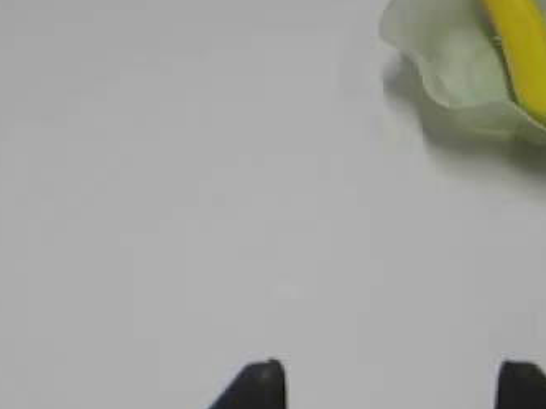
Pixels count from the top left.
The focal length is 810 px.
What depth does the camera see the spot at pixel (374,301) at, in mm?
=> 425
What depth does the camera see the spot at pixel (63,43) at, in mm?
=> 586
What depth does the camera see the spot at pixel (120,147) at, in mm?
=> 513
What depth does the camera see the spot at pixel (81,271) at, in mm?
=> 448
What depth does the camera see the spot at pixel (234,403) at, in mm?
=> 103
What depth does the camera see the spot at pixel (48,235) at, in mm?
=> 466
